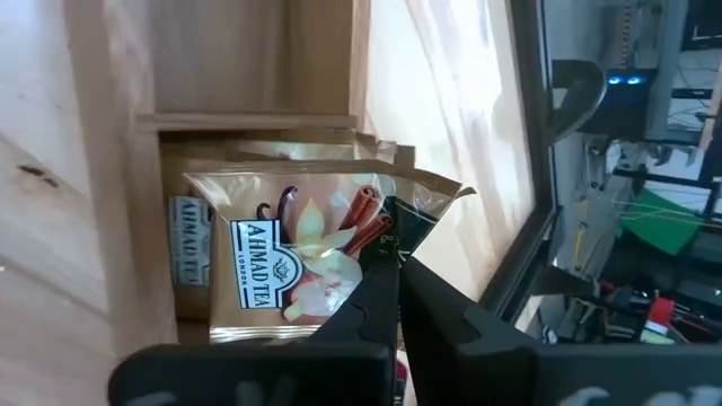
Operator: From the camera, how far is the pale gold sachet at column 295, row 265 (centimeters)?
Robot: 10.5 cm
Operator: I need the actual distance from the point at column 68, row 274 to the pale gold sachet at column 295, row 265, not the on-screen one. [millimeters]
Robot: 80 mm
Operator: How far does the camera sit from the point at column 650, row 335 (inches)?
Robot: 125.3 in
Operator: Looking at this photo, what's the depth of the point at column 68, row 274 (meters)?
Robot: 0.121 m
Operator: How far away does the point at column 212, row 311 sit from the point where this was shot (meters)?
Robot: 0.106 m
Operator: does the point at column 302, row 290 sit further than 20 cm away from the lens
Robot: No
